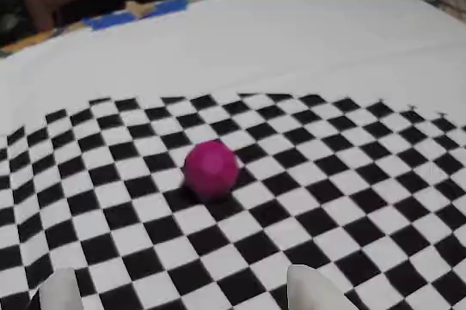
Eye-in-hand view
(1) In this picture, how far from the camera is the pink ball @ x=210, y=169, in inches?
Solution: The depth is 10.8 in.
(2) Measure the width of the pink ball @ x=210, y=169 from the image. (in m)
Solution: 0.033 m or so.
